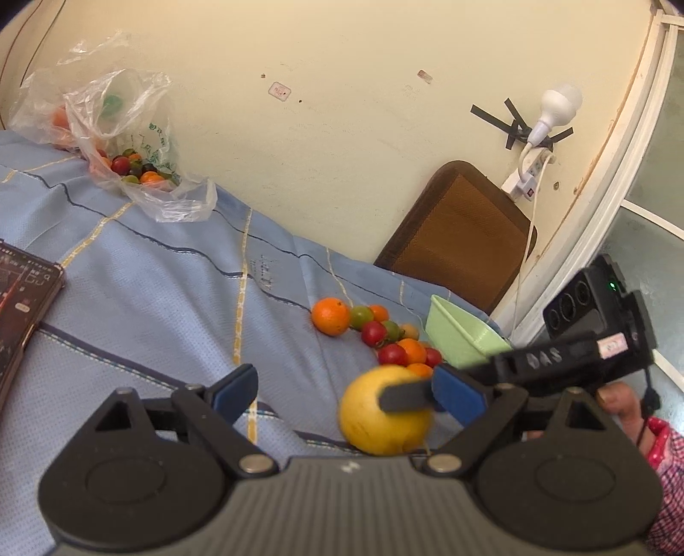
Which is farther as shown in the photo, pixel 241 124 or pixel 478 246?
pixel 478 246

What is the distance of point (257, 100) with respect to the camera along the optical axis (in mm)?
434

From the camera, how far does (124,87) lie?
0.23m

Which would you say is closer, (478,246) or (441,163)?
(441,163)

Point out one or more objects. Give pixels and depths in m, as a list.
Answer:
- yellow fruit [384,415]: 0.181 m

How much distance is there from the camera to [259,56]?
0.39m

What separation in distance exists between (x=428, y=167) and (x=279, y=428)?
0.55 metres

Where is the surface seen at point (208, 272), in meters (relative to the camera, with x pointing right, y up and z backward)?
(-0.127, 0.019, -0.265)

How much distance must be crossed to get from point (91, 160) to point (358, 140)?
0.42 metres

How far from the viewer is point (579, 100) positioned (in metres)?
0.44

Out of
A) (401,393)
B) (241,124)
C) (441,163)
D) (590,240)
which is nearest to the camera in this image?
(401,393)

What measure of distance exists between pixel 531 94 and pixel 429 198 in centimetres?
37.5

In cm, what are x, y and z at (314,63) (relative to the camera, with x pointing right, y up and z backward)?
(-5.9, 37.9, -42.1)

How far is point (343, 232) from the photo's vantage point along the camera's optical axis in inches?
23.43

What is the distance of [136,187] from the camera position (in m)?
0.26

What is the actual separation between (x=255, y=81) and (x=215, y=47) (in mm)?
98

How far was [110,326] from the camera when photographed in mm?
153

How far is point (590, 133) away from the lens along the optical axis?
2.003 feet
